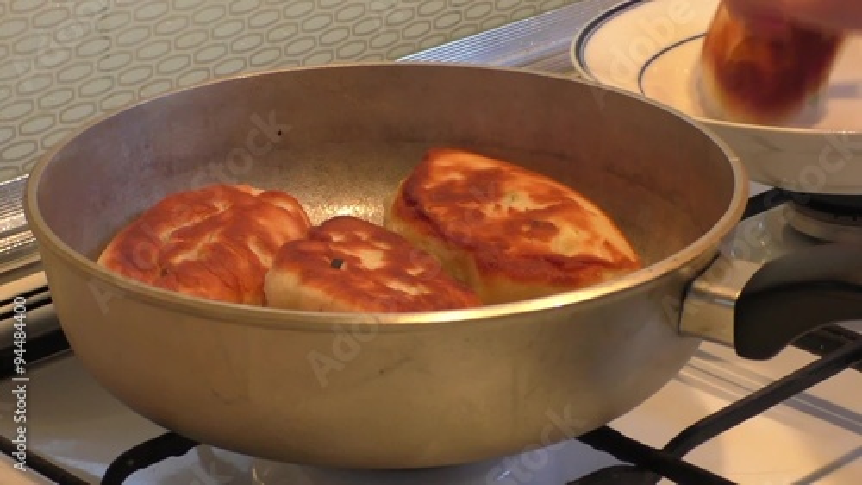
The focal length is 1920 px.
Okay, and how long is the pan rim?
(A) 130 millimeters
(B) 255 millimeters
B
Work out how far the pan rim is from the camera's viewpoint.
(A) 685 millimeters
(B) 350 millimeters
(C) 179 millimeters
A
